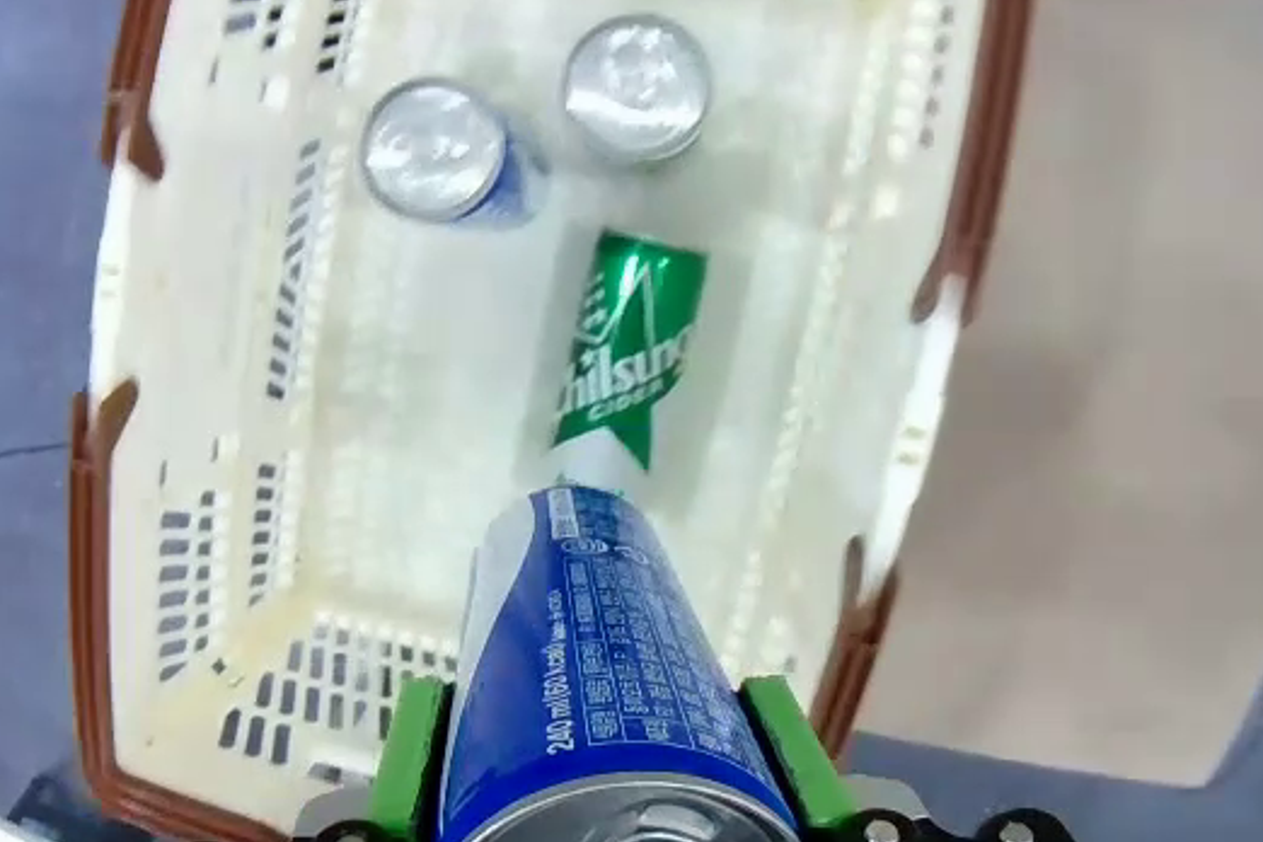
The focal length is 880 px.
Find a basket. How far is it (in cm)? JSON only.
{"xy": [129, 206], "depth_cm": 22.7}
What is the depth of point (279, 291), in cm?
35.5
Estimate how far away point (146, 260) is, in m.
0.244
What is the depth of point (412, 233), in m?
0.415
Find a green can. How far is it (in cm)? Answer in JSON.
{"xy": [630, 347], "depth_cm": 37.2}
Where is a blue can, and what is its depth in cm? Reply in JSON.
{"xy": [601, 690], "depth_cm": 11.7}
